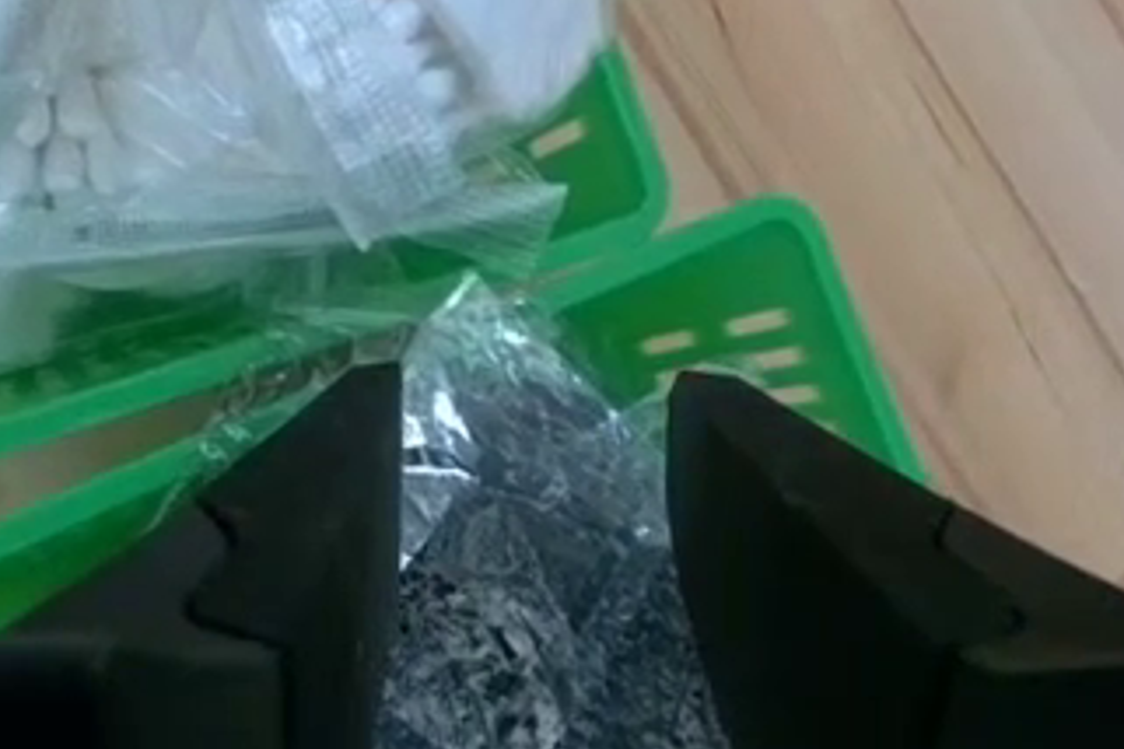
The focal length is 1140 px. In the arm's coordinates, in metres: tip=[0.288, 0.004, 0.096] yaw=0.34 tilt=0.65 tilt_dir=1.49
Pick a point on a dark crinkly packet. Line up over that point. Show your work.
Dark crinkly packet: at (530, 575)
Spot straight below the gripper: (305, 437)
Error right in the picture ≈ 0.016 m
Error up in the picture ≈ -0.020 m
Picture right, in the arm's axes = (cos(yaw), sin(yaw)) = (cos(0.34), sin(0.34)) = (0.943, 0.333)
Picture up, in the arm's axes = (-sin(yaw), cos(yaw)) = (-0.333, 0.943)
Move = error right × picture right + error up × picture up = 0.016 × (0.943, 0.333) + (-0.020) × (-0.333, 0.943) = (0.022, -0.014) m
New position = tip + move = (0.288, 0.004) + (0.022, -0.014) = (0.310, -0.010) m
Length of the move = √(0.022² + (-0.014)²) = 0.026 m
Lined up to begin with (within 0.02 m)? 0.026 ≥ 0.02, so no
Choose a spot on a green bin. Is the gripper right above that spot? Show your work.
Green bin: at (796, 292)
Spot straight below the gripper: (305, 437)
Error right in the picture ≈ 0.073 m
Error up in the picture ≈ 0.024 m
Picture right, in the arm's axes = (cos(yaw), sin(yaw)) = (cos(0.34), sin(0.34)) = (0.943, 0.333)
Picture up, in the arm's axes = (-sin(yaw), cos(yaw)) = (-0.333, 0.943)
Move = error right × picture right + error up × picture up = 0.073 × (0.943, 0.333) + 0.024 × (-0.333, 0.943) = (0.061, 0.047) m
New position = tip + move = (0.288, 0.004) + (0.061, 0.047) = (0.349, 0.051) m
Length of the move = √(0.061² + 0.047²) = 0.077 m
Lined up (within 0.02 m)? 0.077 ≥ 0.02, so no
